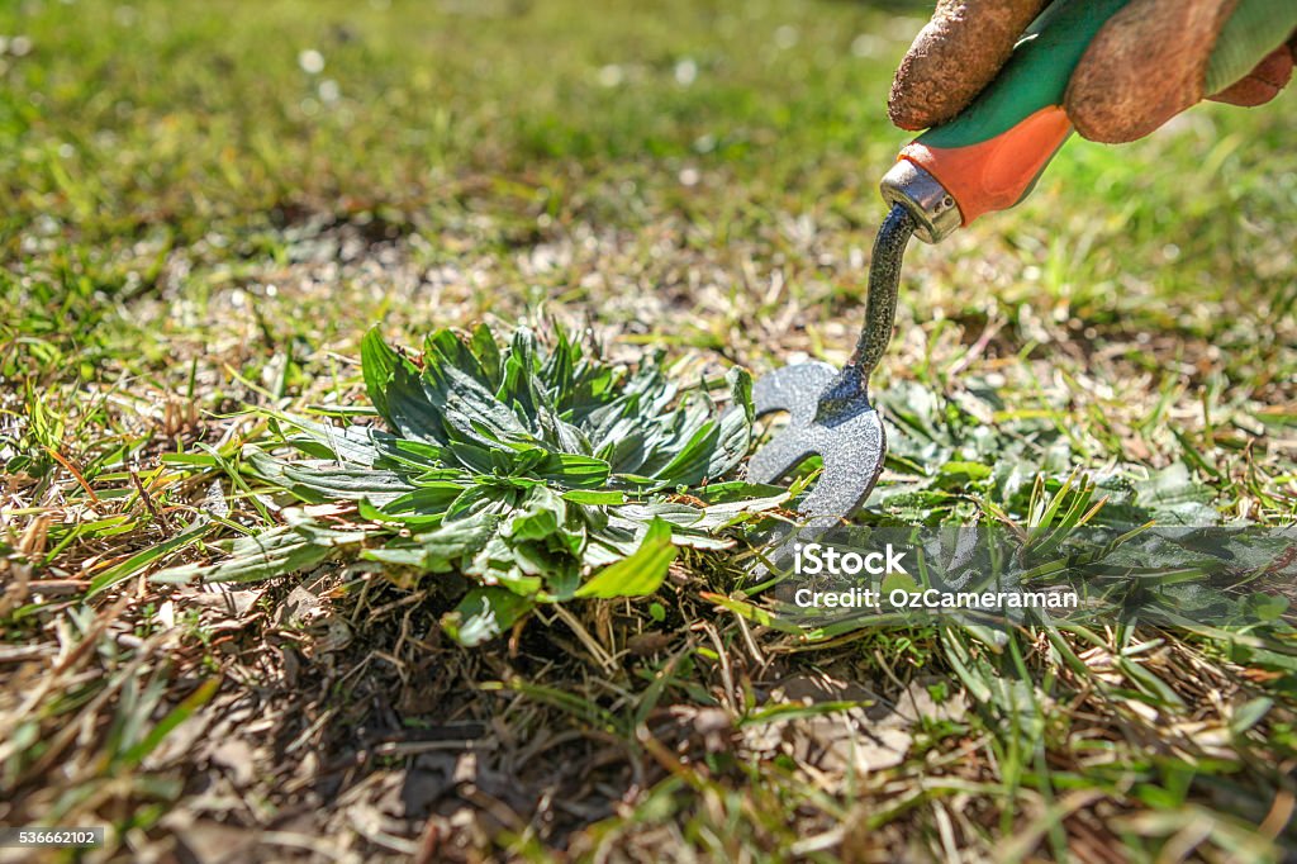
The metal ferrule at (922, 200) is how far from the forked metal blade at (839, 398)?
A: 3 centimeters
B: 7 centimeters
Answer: B
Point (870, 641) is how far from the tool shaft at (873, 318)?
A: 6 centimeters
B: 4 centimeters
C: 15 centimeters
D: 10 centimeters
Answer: D
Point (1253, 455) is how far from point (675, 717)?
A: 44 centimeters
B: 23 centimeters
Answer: B
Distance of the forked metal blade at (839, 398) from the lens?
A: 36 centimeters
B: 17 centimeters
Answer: A
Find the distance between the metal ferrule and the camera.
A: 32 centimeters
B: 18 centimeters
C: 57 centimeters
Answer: A
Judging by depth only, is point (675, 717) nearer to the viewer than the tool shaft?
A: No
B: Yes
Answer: B
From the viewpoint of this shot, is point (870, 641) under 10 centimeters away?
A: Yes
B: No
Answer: B
